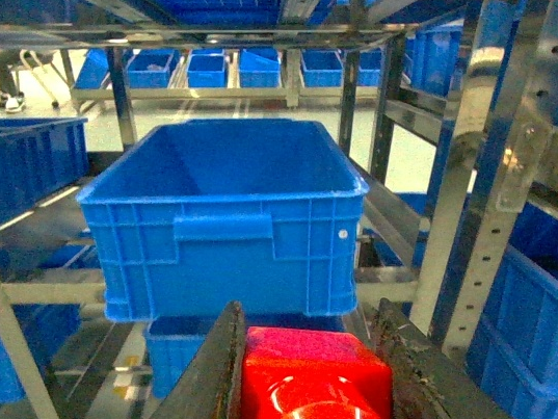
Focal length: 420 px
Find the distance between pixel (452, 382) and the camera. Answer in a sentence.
The camera sees pixel (452, 382) at a depth of 6.8 cm.

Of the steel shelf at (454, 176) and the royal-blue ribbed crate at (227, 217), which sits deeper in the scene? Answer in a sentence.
Comparing how far the steel shelf at (454, 176) and the royal-blue ribbed crate at (227, 217) are from the camera, the farther is the steel shelf.

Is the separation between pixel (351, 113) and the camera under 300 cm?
yes

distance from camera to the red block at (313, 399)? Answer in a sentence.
The red block at (313, 399) is at a depth of 7.3 cm.

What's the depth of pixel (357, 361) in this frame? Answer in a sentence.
Along the camera's viewing axis, pixel (357, 361) is 8.2 cm out.

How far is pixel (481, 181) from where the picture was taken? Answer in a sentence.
Seen from the camera, pixel (481, 181) lies at a depth of 60.7 cm.

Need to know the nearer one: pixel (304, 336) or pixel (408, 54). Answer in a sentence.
Measured from the camera, the closer of pixel (304, 336) and pixel (408, 54) is pixel (304, 336).

